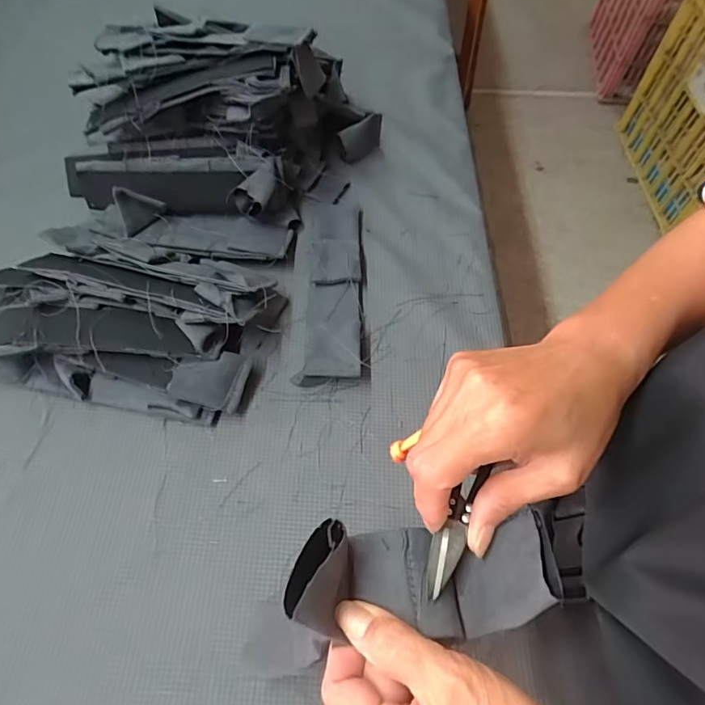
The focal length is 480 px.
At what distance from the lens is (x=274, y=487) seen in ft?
1.14

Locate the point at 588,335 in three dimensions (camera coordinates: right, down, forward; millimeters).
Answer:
(118, -9, 239)

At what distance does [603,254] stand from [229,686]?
161.8 cm

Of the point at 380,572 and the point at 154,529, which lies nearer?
the point at 380,572

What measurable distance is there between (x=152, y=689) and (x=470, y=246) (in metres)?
0.43

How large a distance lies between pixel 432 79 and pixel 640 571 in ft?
2.06

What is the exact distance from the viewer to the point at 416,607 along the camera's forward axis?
0.21 metres

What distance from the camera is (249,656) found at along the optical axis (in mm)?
270

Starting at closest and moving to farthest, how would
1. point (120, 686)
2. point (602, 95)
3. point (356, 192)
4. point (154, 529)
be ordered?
point (120, 686), point (154, 529), point (356, 192), point (602, 95)

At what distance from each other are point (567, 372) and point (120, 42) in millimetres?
514

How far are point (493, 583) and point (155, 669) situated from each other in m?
0.22

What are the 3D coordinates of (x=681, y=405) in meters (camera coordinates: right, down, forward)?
(0.150, 0.024, 0.220)

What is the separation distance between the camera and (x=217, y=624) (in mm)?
303

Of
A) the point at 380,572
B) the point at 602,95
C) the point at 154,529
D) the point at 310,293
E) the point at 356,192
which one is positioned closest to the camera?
the point at 380,572

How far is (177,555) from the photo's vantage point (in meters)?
0.32

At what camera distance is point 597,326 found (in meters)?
0.25

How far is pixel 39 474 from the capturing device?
34.6 centimetres

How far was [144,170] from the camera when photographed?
464 millimetres

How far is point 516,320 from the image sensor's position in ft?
4.69

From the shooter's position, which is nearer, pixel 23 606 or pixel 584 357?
pixel 584 357

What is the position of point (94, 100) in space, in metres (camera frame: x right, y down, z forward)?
(-0.265, -0.259, 0.487)

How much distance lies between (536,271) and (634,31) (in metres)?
0.96

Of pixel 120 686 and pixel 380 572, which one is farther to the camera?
pixel 120 686
